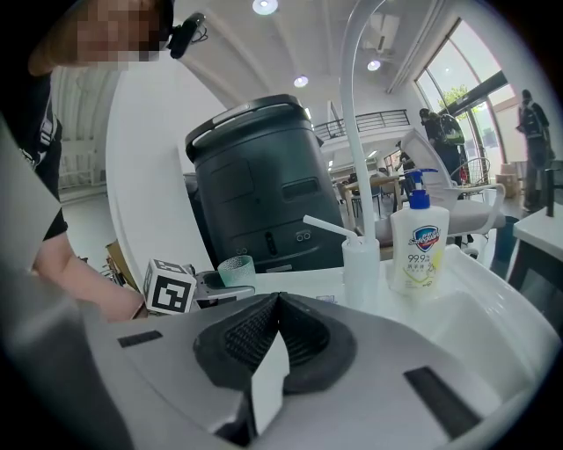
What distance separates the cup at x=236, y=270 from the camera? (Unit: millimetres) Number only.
248
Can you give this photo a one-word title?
Washbasin
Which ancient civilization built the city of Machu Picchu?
Machu Picchu was built by the Inca civilization.
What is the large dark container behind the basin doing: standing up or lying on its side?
Standing up
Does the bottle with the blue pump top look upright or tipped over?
Standing upright
